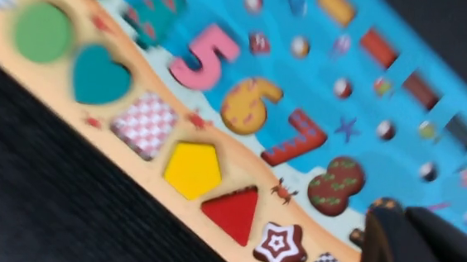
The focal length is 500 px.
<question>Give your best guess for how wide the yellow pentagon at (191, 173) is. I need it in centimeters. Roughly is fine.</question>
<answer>In reality, the yellow pentagon at (191, 173) is 3 centimeters wide.</answer>
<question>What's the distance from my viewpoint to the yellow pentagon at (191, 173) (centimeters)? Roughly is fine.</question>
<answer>Seen from the camera, the yellow pentagon at (191, 173) lies at a depth of 31 centimeters.</answer>
